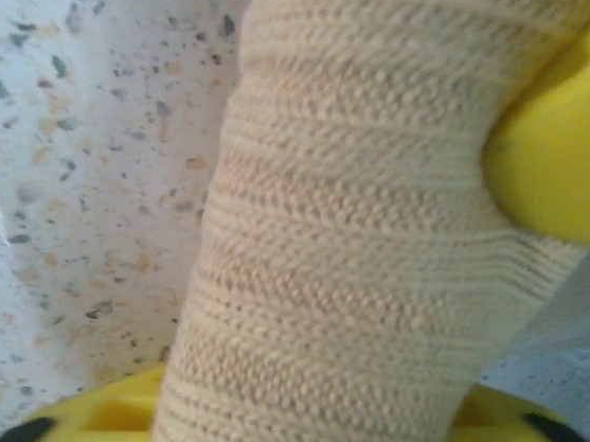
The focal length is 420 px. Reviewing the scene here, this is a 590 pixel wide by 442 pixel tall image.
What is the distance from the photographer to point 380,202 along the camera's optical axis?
0.043m

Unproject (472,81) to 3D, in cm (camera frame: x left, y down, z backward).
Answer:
(-1.7, -1.3, -4.0)

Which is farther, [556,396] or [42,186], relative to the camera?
[556,396]

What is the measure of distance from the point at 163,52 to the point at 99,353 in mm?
59

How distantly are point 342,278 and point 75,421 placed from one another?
4.8 cm

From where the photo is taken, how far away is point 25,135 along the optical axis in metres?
0.060

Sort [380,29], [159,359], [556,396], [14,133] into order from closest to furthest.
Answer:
[380,29] → [14,133] → [159,359] → [556,396]

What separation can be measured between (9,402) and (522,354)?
0.453 feet

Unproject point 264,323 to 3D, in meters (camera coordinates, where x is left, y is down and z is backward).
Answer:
(0.004, 0.012, -0.047)

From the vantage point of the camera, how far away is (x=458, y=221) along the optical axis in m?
0.045

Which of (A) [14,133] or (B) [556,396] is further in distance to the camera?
(B) [556,396]

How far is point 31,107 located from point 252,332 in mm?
46

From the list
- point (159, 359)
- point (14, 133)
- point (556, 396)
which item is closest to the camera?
point (14, 133)

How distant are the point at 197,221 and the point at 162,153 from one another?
0.014m

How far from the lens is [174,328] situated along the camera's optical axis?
85 millimetres

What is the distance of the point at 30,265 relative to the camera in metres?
0.069

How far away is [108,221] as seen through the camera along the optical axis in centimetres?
7.0

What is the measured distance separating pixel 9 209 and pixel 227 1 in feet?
0.155

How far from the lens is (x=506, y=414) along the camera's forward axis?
6.4 cm

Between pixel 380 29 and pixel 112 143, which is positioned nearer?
pixel 380 29

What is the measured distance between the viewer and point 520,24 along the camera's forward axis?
0.124 ft

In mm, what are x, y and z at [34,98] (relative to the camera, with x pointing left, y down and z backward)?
(38, -18, -58)

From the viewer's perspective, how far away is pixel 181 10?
60 mm
